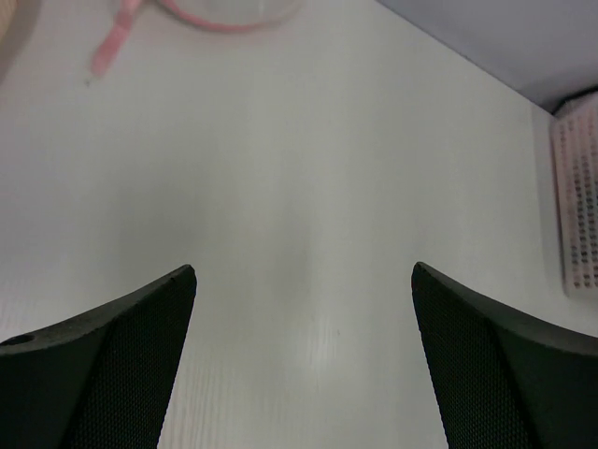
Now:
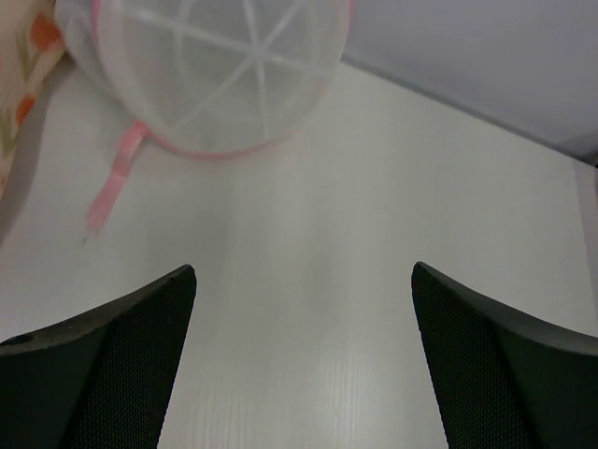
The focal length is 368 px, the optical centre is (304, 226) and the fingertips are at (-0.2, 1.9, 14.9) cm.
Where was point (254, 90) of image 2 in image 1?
out of view
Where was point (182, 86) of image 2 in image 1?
out of view
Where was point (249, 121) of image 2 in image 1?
out of view
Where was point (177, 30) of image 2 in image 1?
out of view
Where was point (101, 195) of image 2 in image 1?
[104, 44]
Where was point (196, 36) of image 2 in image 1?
out of view
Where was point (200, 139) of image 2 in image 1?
[200, 4]
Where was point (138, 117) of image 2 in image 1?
out of view
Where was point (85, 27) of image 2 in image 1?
out of view
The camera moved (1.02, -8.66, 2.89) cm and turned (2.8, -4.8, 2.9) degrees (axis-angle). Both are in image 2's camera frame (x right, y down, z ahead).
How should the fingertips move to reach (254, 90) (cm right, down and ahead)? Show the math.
In image 1: out of view, so can't triangulate
Depth by eye ≈ 23.5 cm
Right of the camera = (x − centre x) × depth / focal length = (254 − 304) × 23.5 / 368 = -3.2 cm
Down from the camera = (y − centre y) × depth / focal length = (90 − 226) × 23.5 / 368 = -8.7 cm
Offset = (right, down, depth) − fingertips = (-3.2, -8.7, 23.5) − (-0.2, 1.9, 14.9) = (-3.0, -10.6, 8.6) cm
Between the fingers? no
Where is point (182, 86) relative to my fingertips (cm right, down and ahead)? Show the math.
In image 1: out of view, so can't triangulate
Depth by eye ≈ 21.7 cm
Right of the camera = (x − centre x) × depth / focal length = (182 − 304) × 21.7 / 368 = -7.2 cm
Down from the camera = (y − centre y) × depth / focal length = (86 − 226) × 21.7 / 368 = -8.3 cm
Offset = (right, down, depth) − fingertips = (-7.2, -8.3, 21.7) − (-0.2, 1.9, 14.9) = (-7.0, -10.2, 6.8) cm
Between the fingers? no
